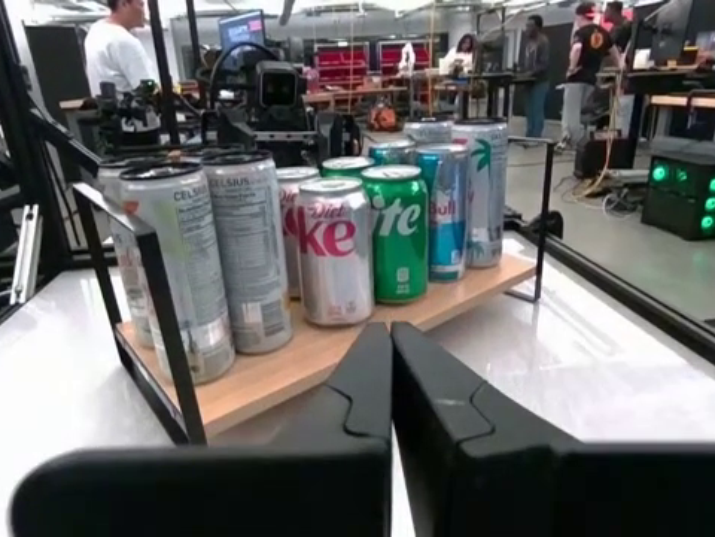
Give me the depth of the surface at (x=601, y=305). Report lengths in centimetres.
52.2 centimetres
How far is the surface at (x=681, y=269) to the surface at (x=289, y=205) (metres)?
2.786 metres
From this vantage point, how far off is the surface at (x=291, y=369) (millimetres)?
362 millimetres
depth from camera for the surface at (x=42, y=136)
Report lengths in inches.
26.7 inches
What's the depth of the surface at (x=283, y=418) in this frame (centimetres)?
37.7 centimetres
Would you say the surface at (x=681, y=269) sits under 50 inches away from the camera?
no
